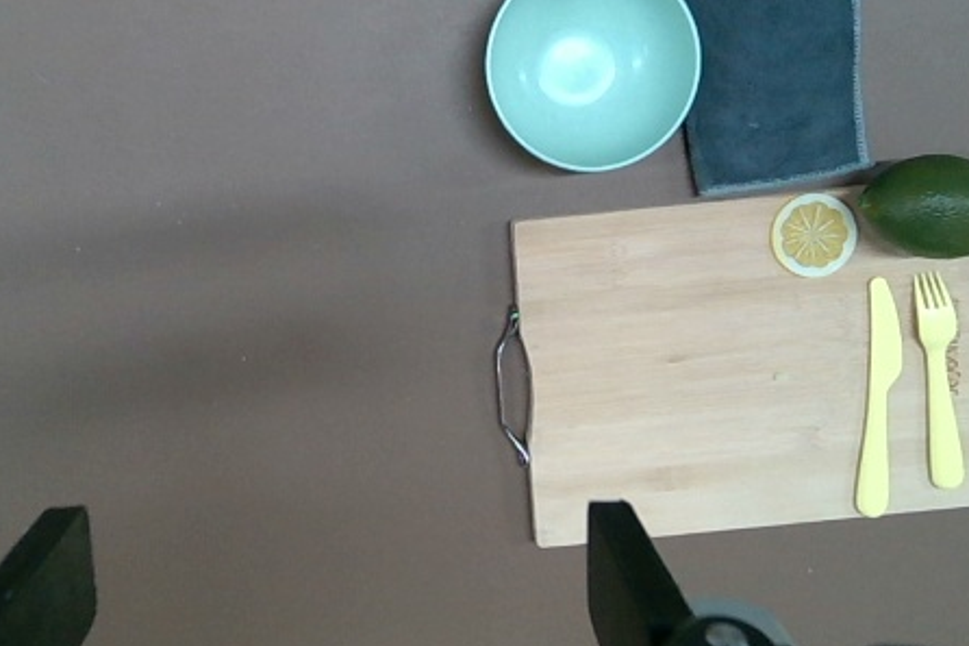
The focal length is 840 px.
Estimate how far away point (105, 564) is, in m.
0.604
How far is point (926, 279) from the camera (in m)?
0.576
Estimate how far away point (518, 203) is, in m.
0.579
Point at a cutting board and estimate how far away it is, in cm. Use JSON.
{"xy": [741, 373], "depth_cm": 58.3}
